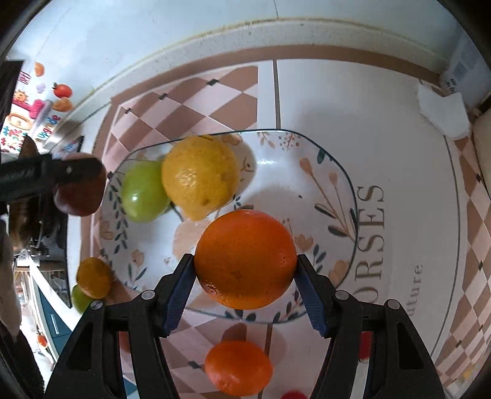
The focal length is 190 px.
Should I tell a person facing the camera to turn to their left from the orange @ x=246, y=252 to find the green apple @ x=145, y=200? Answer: No.
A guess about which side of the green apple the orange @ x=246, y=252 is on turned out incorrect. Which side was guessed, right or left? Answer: Left.
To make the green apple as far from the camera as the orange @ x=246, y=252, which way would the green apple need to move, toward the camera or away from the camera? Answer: Toward the camera.
